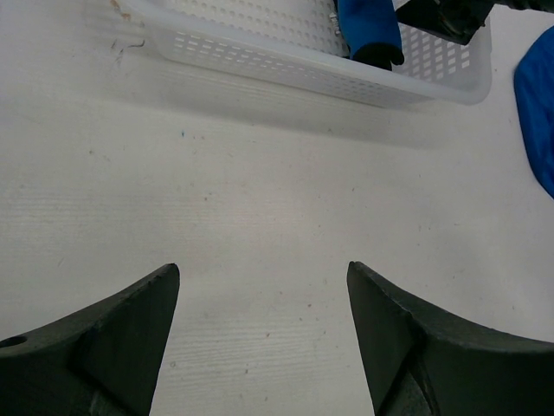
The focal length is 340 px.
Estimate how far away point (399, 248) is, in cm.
38.7
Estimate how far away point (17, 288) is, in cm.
24.7
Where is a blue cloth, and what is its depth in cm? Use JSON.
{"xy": [368, 22], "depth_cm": 34.6}
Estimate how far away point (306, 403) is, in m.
0.32
